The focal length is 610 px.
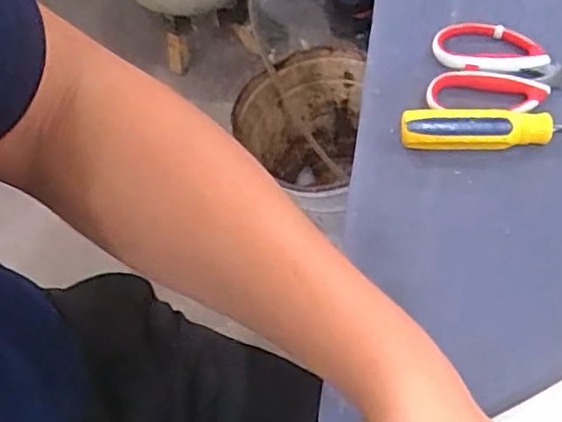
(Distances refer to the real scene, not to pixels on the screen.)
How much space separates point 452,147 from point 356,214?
3.54 inches

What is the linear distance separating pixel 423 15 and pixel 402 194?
0.194 m

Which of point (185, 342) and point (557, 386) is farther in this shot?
point (185, 342)

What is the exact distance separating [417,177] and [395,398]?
0.226 m

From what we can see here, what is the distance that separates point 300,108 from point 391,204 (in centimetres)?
84.0

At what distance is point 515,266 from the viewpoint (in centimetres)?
40.6

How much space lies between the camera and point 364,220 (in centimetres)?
44.5

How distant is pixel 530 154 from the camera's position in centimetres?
43.7

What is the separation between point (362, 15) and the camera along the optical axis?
1554mm

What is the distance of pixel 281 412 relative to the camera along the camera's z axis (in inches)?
20.73

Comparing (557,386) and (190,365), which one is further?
(190,365)

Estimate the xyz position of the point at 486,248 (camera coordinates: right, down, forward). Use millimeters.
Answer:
(146, 27, 414)

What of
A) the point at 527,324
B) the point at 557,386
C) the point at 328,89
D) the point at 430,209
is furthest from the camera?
the point at 328,89

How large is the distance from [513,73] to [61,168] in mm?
340

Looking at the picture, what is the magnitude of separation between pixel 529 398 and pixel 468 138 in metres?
0.198

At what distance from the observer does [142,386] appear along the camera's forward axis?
47.1 centimetres

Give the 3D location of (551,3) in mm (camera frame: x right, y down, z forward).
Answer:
(242, -187, 517)

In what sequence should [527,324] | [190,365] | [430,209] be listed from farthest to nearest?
[190,365]
[430,209]
[527,324]

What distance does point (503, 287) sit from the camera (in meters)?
0.403

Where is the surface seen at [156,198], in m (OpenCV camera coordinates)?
(-0.060, -0.006, 0.327)

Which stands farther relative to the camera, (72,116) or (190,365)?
(190,365)

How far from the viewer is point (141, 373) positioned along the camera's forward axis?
1.560 ft

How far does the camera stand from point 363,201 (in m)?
0.450
